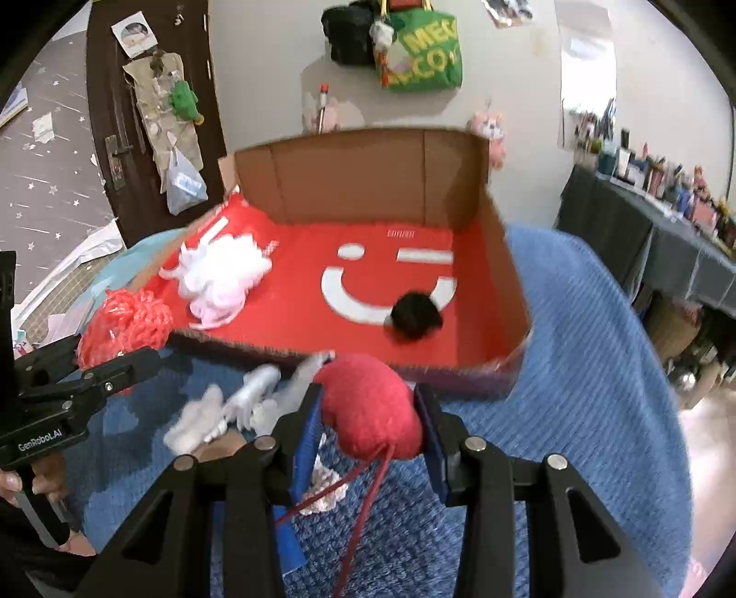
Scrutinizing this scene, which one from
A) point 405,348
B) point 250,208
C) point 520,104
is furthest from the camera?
point 520,104

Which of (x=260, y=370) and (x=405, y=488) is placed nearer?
(x=405, y=488)

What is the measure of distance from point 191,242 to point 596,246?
114.3 centimetres

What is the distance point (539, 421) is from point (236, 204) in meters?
0.452

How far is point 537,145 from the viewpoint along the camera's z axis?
890 mm

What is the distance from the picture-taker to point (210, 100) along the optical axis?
1022 millimetres

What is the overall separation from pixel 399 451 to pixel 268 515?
0.050m

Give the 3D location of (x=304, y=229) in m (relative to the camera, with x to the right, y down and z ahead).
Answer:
(-0.094, -0.130, 0.388)

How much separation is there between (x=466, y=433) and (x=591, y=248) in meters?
1.103

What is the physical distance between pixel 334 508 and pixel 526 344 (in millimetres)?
136

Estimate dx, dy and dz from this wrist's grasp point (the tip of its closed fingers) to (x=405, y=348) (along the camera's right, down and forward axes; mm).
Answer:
(27, -14, 86)

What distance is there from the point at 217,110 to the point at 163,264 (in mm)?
1528

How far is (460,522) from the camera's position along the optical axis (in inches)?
4.72

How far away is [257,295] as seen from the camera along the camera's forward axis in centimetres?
27.9

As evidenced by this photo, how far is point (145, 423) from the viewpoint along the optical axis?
0.568 ft

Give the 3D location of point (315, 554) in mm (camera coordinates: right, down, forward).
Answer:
(-29, 127, 112)

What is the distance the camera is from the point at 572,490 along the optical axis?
50 mm

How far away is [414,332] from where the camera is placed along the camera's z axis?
20.8 cm

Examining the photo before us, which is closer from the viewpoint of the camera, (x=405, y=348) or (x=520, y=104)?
(x=405, y=348)

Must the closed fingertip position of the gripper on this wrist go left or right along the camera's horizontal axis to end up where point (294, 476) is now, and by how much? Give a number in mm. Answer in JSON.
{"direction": "left", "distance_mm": 22}

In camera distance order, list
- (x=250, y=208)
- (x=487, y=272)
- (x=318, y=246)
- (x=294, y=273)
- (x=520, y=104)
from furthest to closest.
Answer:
(x=520, y=104)
(x=250, y=208)
(x=318, y=246)
(x=294, y=273)
(x=487, y=272)

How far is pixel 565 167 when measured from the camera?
2.951 ft

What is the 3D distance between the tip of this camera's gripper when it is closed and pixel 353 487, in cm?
6.3

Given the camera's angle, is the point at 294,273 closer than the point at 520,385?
No

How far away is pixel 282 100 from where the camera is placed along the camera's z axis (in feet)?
3.416

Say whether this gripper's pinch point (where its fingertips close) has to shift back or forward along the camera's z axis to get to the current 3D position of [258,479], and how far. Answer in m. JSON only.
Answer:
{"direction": "back", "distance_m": 0.068}

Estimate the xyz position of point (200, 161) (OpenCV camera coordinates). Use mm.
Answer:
(-888, -831, 1119)
